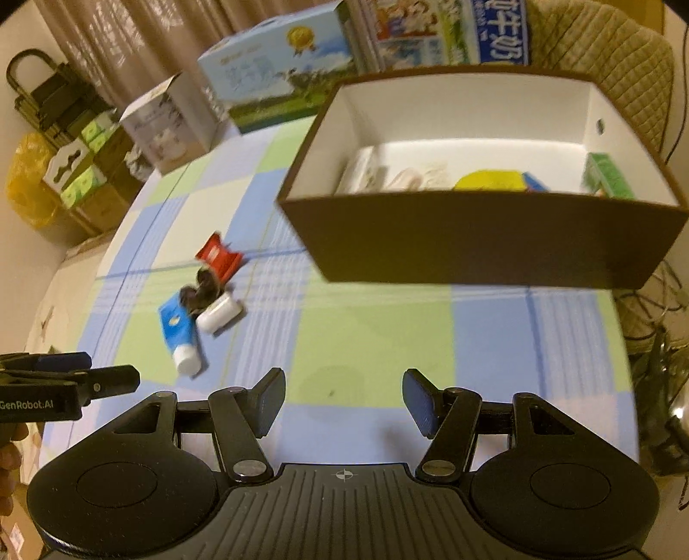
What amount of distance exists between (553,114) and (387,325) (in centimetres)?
35.8

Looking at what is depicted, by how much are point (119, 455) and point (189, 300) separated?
0.317m

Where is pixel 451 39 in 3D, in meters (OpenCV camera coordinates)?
(0.183, -0.442, 0.395)

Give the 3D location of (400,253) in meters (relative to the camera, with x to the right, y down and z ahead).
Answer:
(0.048, -0.038, 0.265)

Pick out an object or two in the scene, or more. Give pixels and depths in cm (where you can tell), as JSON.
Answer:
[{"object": "white cap", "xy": [187, 360], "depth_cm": 30.5}, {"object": "small white bottle", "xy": [219, 314], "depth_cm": 33.0}, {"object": "red wrapper", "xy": [217, 258], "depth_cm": 38.1}, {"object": "quilted chair", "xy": [603, 56]}]

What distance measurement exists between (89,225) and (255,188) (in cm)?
124.6

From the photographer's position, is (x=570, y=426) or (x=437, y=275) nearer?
(x=570, y=426)

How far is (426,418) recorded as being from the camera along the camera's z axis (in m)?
0.098

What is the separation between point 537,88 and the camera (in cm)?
28.4

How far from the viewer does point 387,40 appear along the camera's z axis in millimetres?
433

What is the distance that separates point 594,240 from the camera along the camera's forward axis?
0.623ft

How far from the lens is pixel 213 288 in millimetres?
350

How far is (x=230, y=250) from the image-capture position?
411mm

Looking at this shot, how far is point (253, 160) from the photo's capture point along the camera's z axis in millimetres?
517

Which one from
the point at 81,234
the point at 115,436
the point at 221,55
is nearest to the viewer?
the point at 115,436

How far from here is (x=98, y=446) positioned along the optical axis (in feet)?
0.171

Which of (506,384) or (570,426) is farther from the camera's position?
(506,384)

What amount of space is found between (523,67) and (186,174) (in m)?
0.629
